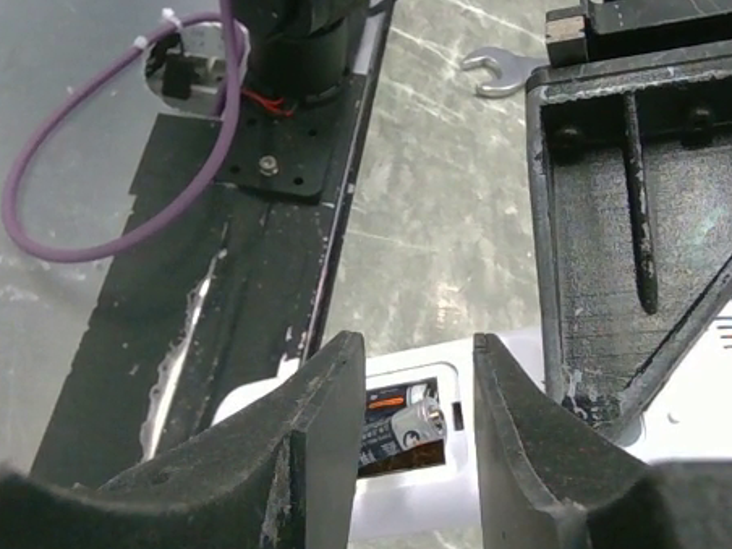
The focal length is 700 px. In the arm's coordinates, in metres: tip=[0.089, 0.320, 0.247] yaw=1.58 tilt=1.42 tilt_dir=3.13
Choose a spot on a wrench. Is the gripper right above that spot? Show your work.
Wrench: at (507, 62)
Spot straight below the gripper: (402, 392)
Error right in the image ≈ 0.088 m
Error up in the image ≈ 0.342 m
Image right, in the arm's axes = (cos(yaw), sin(yaw)) = (cos(1.58), sin(1.58)) = (-0.009, 1.000)
Image up, in the arm's axes = (-sin(yaw), cos(yaw)) = (-1.000, -0.009)
Move = error right × image right + error up × image up = 0.088 × (-0.009, 1.000) + 0.342 × (-1.000, -0.009) = (-0.343, 0.085) m
Target = tip + move = (0.089, 0.320) + (-0.343, 0.085) = (-0.254, 0.405) m
Distance to move = √((-0.343)² + 0.085²) = 0.353 m
Lined up (within 0.02 m)? 0.353 ≥ 0.02, so no
